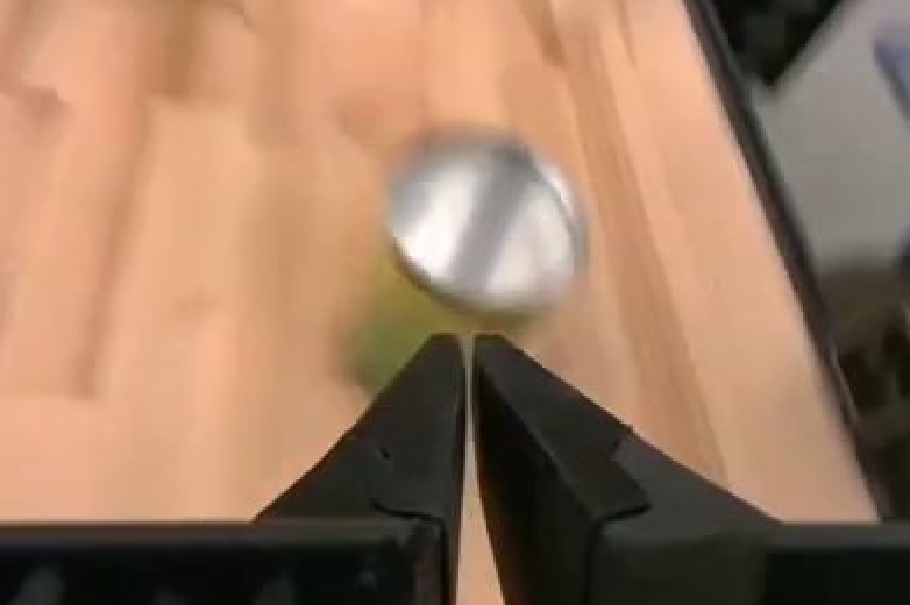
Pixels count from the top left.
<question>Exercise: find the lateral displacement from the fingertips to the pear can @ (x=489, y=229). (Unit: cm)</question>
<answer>Right 1.8cm</answer>
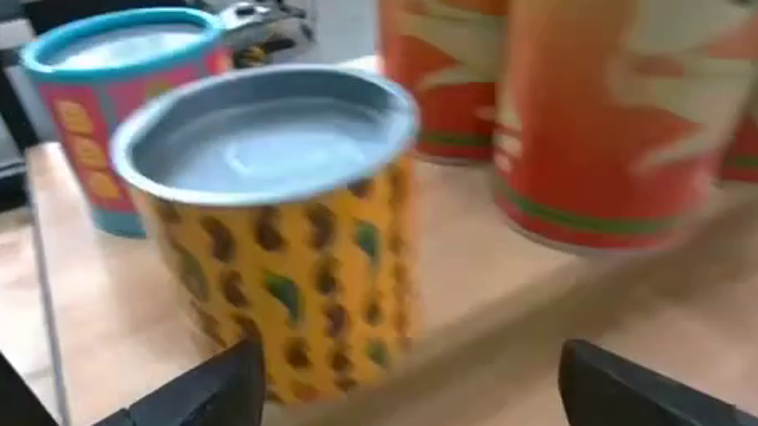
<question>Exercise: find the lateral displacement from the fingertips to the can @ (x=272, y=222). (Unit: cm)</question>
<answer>Left 2.6cm</answer>
